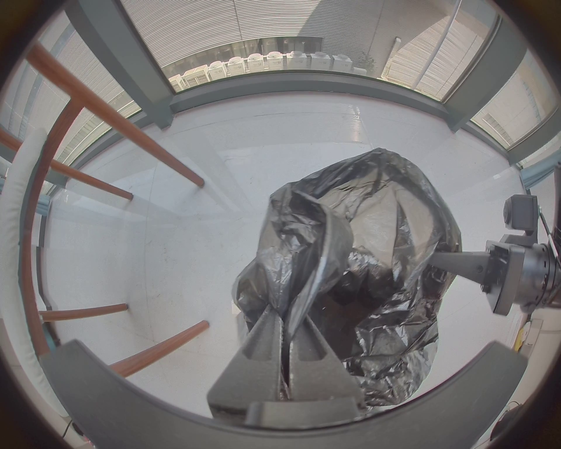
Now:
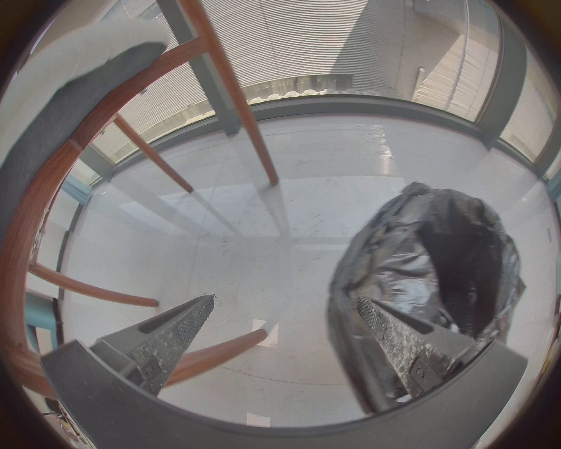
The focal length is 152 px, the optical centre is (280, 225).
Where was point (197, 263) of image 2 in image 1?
[147, 269]
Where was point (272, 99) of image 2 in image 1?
[205, 81]
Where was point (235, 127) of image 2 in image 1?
[167, 119]
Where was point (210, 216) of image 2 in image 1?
[150, 223]
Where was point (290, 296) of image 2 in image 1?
[221, 292]
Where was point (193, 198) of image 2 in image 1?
[134, 205]
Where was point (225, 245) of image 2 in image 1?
[165, 251]
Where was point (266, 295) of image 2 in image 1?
[203, 292]
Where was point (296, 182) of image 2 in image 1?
[221, 181]
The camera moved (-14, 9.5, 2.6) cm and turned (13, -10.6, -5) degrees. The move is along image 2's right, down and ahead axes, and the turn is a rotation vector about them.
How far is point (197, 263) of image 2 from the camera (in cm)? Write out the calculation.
Match in image 1: (147, 269)
Lens distortion: too large to triangulate
Depth by eye ≈ 41.5 cm
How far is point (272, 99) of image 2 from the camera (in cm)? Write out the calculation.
Match in image 1: (205, 81)
Lens distortion: too large to triangulate
Depth by eye ≈ 63.4 cm
